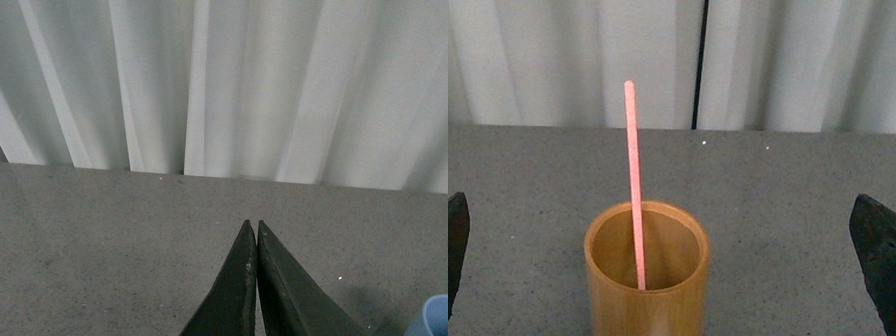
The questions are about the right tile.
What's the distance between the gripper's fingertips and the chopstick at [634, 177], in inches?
8.5 inches
